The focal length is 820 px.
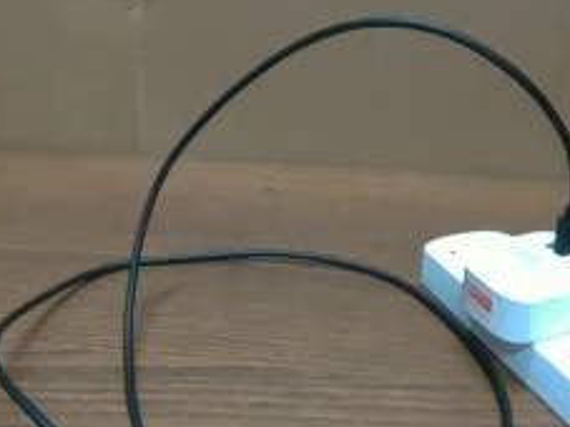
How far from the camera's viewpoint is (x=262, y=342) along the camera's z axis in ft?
1.410

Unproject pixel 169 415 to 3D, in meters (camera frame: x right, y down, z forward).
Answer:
(-0.054, 0.093, 0.377)

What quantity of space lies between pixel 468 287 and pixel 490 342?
0.116ft

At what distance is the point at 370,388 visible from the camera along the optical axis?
39.9cm

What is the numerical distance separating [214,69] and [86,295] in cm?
22.6

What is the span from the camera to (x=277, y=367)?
41.1cm

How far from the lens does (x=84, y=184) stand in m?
0.594

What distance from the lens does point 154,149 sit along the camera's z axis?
2.126 feet

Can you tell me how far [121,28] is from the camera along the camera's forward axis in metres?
0.608

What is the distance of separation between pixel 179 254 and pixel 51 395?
140 millimetres

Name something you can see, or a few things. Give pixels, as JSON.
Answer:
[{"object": "charger", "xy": [380, 31]}]

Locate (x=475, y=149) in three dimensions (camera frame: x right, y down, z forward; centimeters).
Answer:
(14.3, -4.9, 62.6)

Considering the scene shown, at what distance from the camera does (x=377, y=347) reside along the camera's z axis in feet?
1.407

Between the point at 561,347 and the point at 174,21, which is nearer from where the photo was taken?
the point at 561,347

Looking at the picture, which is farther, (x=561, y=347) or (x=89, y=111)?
(x=89, y=111)

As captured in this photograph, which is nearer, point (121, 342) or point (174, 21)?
point (121, 342)

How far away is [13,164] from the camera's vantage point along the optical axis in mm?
623

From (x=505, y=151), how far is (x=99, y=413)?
0.381 meters
